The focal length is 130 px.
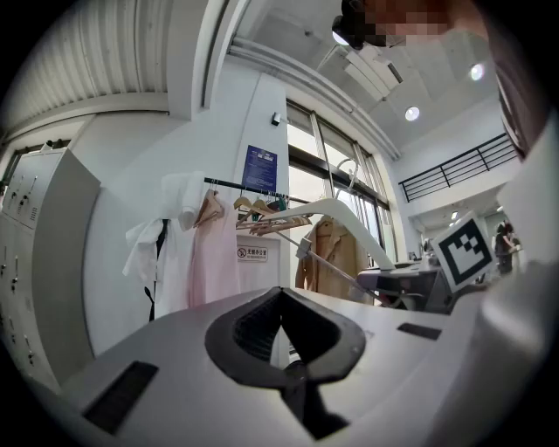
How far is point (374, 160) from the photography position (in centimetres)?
386.4

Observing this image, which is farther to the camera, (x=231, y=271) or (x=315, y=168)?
(x=315, y=168)

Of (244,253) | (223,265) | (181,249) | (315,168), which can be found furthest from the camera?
(315,168)

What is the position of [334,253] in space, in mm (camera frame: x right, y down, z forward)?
(335, 188, 767)

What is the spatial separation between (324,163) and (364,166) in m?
2.07

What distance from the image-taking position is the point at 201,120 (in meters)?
1.02

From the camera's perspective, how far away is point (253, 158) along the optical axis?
1130 mm

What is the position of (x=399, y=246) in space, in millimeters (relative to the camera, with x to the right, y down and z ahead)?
(3249, 640, 2822)

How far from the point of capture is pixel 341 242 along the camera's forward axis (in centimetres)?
74.9

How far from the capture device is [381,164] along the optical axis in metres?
3.63

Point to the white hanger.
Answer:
[340, 209]

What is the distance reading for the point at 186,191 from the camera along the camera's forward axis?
0.49 m

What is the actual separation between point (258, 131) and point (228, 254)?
4.680 feet

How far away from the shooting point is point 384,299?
5.90 inches

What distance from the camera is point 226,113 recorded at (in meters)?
1.17

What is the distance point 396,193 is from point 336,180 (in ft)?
9.30

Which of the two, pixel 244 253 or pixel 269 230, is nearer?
pixel 269 230

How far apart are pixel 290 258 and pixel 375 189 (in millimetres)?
3757
